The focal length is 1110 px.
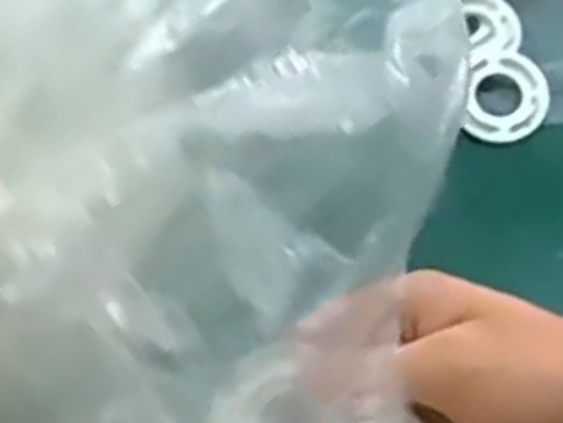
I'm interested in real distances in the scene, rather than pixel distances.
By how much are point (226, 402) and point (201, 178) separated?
81mm

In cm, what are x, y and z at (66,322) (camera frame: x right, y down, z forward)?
(-5.5, 2.9, 29.1)

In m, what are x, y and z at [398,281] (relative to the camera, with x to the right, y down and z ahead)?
(0.041, 0.025, 0.389)

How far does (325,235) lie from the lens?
352mm

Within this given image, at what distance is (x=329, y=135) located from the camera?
1.171 ft

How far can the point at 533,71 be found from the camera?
1.634 feet

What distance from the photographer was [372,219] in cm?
35.9

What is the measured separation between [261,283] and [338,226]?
1.25 inches

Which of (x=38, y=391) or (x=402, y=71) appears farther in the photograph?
(x=402, y=71)

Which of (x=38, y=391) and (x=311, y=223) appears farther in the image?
(x=311, y=223)

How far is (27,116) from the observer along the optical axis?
0.34 meters

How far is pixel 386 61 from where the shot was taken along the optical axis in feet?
1.30

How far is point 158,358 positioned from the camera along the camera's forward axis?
1.065 feet

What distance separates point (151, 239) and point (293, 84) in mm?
88

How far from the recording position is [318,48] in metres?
0.43

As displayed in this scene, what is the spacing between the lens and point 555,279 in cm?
61.2

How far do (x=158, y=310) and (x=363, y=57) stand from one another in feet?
0.44

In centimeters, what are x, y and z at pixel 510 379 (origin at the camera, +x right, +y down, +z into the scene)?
(7.3, 5.4, 35.0)

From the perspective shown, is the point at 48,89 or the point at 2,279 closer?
the point at 2,279

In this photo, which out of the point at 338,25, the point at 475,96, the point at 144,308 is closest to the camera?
the point at 144,308

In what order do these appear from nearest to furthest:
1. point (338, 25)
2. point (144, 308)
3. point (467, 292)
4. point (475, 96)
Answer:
point (144, 308), point (467, 292), point (338, 25), point (475, 96)

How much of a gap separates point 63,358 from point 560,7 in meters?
0.34
